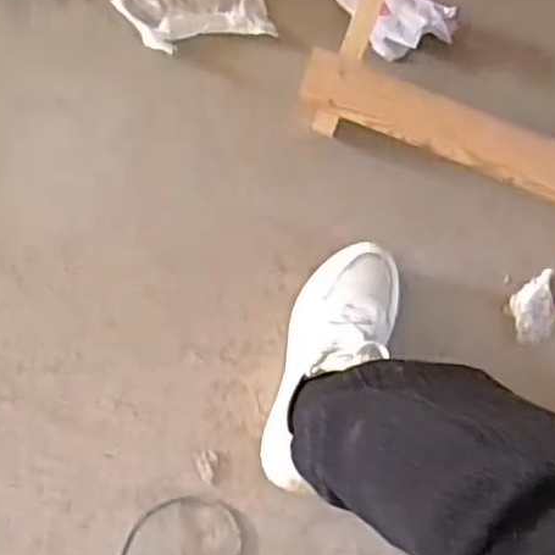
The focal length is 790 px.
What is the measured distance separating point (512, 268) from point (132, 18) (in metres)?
0.50

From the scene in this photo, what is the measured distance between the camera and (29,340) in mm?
795

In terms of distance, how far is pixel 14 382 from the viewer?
779mm

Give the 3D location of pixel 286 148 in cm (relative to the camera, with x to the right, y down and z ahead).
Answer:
(0.9, -14.1, 85.6)

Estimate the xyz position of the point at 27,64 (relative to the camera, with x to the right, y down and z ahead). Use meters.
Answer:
(-0.278, -0.237, 0.860)

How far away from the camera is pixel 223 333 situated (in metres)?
0.81

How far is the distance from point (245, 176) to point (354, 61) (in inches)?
6.61

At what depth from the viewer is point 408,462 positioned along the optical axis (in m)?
0.49

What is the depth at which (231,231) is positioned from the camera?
0.84 meters

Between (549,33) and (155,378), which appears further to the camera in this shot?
(549,33)

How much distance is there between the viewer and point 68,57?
0.86 meters

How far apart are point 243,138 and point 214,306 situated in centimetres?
18.9

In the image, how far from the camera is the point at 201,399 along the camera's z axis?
0.80 m

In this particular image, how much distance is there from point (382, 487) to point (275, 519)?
0.28 meters

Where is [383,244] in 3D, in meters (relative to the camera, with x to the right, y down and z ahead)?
(0.113, -0.035, 0.844)

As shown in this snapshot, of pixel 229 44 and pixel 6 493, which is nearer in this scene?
pixel 6 493

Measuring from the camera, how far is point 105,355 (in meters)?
0.80

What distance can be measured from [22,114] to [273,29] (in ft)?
0.97

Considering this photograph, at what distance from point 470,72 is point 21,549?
2.313 ft

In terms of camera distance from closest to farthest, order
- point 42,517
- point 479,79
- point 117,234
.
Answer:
point 42,517
point 117,234
point 479,79

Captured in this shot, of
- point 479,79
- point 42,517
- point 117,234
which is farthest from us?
point 479,79

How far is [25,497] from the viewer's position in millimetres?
759
